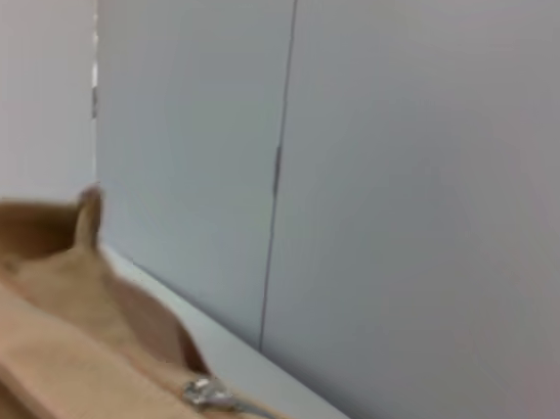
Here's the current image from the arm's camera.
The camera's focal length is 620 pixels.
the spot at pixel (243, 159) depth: 0.682 m
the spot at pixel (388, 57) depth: 0.519 m
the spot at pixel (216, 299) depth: 0.755 m
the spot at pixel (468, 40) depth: 0.463 m
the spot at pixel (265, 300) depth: 0.683 m
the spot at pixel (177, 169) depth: 0.783 m
